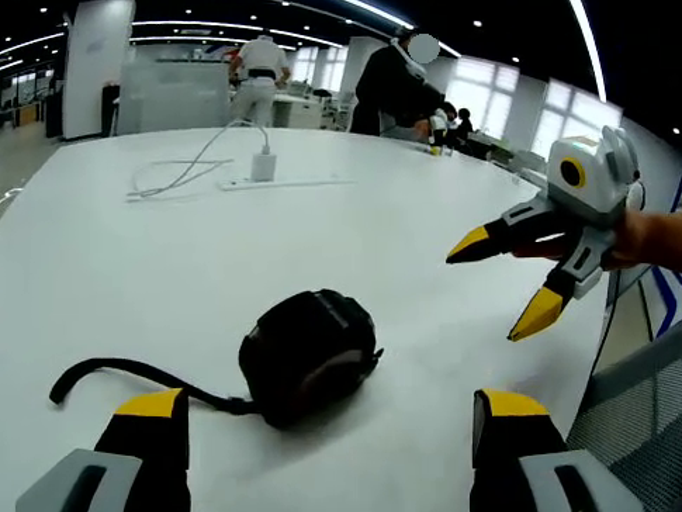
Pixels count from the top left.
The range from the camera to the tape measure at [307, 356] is 0.147 m.
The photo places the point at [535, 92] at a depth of 4.020 m.
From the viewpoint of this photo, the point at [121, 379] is 0.164 m away.
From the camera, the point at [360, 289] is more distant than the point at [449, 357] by 0.067 m.
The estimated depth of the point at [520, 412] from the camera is 0.078 m.
